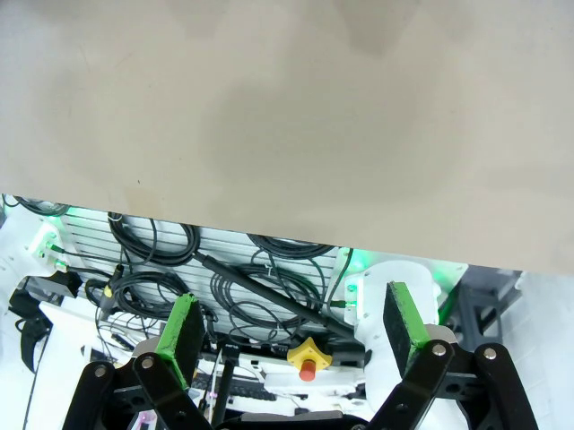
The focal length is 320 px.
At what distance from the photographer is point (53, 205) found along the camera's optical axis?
57.2 centimetres

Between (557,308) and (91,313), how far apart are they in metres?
1.921

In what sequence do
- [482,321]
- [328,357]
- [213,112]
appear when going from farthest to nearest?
1. [482,321]
2. [328,357]
3. [213,112]

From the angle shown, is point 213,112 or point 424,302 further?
point 424,302

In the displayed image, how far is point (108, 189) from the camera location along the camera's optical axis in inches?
12.87

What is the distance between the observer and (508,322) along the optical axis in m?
1.576

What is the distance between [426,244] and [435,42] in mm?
203

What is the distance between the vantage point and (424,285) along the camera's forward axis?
0.528 metres

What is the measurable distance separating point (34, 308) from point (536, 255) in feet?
9.243

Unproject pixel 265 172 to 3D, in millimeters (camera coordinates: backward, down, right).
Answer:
(-288, -45, -21)

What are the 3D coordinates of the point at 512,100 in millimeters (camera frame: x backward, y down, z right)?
(-203, -97, 178)

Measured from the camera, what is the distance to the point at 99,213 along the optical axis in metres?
0.577

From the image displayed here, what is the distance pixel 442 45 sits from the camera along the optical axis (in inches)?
7.42

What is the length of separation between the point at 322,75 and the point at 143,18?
14.6 centimetres

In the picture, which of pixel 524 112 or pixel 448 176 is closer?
pixel 524 112

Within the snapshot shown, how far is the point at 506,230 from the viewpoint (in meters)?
0.292

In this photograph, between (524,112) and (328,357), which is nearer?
(524,112)

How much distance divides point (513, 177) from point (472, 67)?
0.116 meters

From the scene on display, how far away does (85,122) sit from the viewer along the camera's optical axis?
268mm

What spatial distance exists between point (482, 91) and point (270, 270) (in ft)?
1.551

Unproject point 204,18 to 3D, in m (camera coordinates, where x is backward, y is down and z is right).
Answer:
(-0.198, -0.148, -0.061)

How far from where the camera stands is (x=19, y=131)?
281mm

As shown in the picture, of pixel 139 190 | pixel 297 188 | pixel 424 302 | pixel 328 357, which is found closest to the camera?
pixel 297 188
